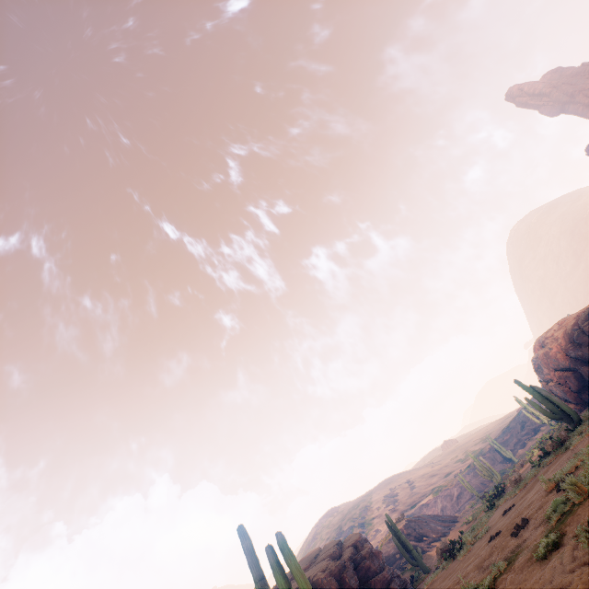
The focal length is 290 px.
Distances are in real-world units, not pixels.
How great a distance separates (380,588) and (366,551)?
73.9 inches

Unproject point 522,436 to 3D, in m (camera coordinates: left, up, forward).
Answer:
(-41.16, -25.69, 53.22)

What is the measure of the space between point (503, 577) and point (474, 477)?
58544mm

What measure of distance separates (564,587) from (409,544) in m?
20.0

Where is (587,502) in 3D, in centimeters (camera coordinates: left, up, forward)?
(-521, -370, 523)

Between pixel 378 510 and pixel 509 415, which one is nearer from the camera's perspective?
pixel 378 510

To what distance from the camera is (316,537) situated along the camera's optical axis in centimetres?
7112

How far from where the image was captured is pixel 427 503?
51.9 m

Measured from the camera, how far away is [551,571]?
13.7 feet

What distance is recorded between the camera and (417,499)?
5697 centimetres

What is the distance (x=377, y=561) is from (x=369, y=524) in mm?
52960

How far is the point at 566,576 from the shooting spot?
3.72 m

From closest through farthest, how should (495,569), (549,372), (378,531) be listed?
(495,569), (549,372), (378,531)

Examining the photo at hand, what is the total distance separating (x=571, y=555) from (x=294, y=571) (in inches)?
195

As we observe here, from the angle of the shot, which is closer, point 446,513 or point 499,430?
point 446,513

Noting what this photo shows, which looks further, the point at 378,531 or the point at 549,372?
the point at 378,531

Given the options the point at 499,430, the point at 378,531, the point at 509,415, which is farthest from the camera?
the point at 509,415

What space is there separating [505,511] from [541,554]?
29.7ft

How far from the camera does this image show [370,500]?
68.1 metres

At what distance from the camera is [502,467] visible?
50625 millimetres

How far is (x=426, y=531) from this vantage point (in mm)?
27594

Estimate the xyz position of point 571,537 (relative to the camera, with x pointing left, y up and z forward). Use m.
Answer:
(-4.27, -3.76, 4.55)

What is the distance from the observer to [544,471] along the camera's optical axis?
1188 cm
